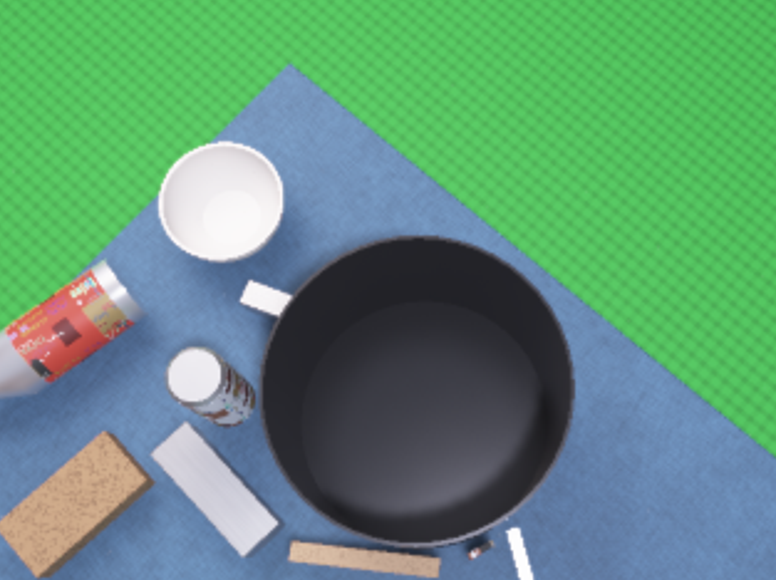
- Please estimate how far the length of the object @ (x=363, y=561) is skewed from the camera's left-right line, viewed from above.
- Approx. 7 degrees
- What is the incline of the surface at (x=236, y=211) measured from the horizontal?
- Approx. 0 degrees
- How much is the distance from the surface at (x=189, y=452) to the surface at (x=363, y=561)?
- Approx. 19.2 cm
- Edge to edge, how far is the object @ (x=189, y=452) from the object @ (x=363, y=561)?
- Approx. 2.0 cm
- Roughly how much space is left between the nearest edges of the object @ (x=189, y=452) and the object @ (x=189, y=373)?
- Approx. 1.3 cm
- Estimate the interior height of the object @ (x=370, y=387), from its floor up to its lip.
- Approx. 19.2 cm
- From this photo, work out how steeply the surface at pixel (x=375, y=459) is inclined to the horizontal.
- Approx. 0 degrees
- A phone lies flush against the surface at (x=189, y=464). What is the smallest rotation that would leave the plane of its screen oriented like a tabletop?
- Approx. 0 degrees
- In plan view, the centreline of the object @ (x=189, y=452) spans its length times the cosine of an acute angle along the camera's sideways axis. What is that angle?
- Approx. 47 degrees
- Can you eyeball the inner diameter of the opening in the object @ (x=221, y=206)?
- Approx. 11.6 cm
